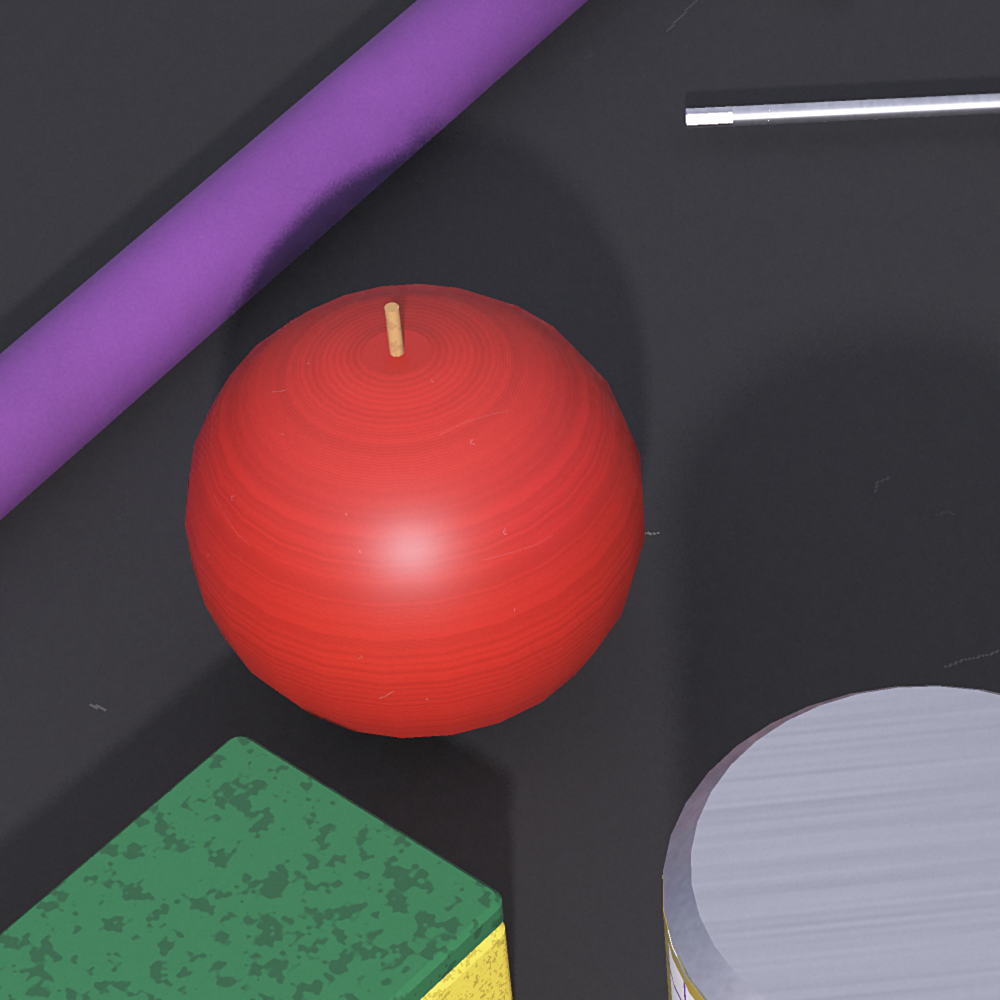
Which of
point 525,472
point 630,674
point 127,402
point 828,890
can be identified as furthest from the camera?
point 127,402

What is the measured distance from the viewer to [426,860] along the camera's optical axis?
622 millimetres

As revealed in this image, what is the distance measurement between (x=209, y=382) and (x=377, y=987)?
7.67 inches

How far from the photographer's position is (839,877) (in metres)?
0.515

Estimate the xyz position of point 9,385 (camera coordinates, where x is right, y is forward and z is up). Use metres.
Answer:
(-0.095, 0.730, 0.022)

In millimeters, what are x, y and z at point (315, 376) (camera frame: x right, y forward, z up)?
(-32, 652, 21)

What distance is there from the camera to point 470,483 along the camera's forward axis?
63.9cm

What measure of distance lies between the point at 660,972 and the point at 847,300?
0.179 m

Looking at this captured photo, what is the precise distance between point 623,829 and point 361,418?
9.0cm

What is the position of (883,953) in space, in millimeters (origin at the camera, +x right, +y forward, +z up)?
(51, 505, -61)

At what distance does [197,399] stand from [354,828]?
15.7 centimetres

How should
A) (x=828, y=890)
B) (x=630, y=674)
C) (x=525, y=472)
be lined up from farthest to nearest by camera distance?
1. (x=630, y=674)
2. (x=525, y=472)
3. (x=828, y=890)

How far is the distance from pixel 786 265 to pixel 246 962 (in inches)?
9.14

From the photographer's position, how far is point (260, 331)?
77.5cm

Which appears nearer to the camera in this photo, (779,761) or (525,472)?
(779,761)

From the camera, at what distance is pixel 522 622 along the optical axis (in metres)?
0.647

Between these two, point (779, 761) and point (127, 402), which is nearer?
point (779, 761)

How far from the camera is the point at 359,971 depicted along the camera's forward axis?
606 millimetres

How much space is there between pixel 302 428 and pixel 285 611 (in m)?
0.032

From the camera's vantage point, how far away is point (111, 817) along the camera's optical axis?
0.681 meters

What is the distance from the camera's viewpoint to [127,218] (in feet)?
2.642

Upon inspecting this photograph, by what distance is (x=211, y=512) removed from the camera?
2.154 ft
